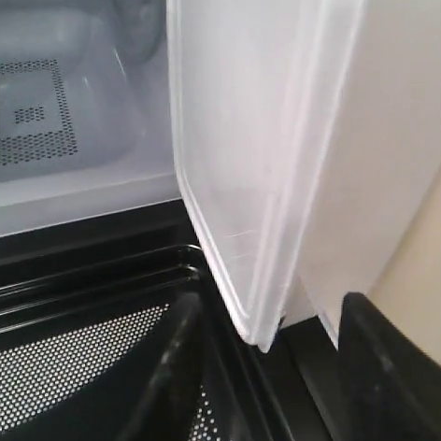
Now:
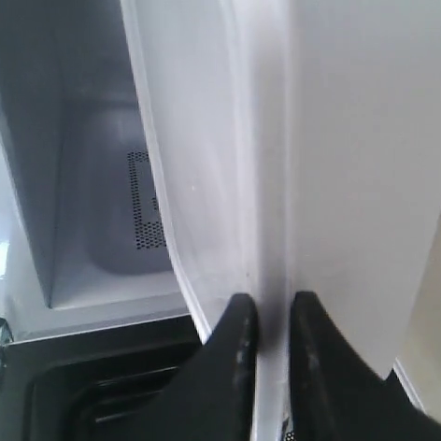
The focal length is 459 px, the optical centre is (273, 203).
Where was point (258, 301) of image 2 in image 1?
moved
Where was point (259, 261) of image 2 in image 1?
moved
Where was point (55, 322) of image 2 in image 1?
out of view
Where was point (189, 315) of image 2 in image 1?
[41, 228]
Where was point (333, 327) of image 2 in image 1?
on the gripper
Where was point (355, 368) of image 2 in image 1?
on the gripper
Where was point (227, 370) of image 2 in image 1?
on the gripper
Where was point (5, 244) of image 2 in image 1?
out of view
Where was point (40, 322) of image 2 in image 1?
out of view
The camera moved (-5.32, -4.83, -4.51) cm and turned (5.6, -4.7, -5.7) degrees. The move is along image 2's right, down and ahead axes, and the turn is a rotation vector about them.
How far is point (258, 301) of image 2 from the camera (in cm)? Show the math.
Match in image 1: it moved, so can't triangulate
Depth ≈ 11.5 cm
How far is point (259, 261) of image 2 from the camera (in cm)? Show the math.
Match in image 1: it moved, so can't triangulate
Depth ≈ 11.0 cm
